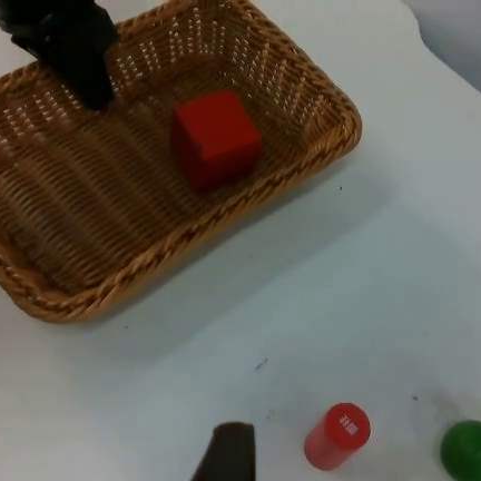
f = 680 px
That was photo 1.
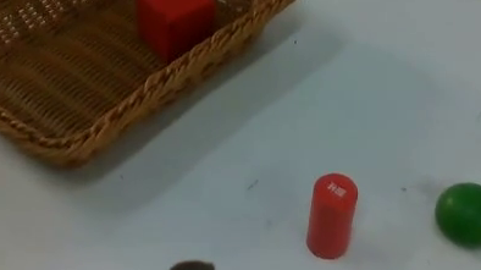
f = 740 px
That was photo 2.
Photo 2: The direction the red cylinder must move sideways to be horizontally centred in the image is left.
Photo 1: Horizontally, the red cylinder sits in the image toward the right.
